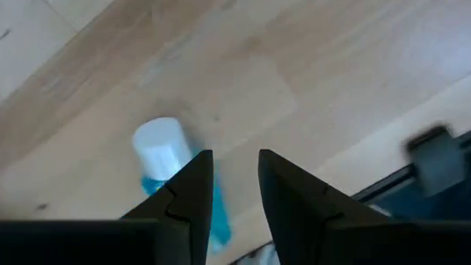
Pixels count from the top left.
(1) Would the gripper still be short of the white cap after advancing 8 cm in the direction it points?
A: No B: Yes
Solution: A
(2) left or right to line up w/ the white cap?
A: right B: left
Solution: B
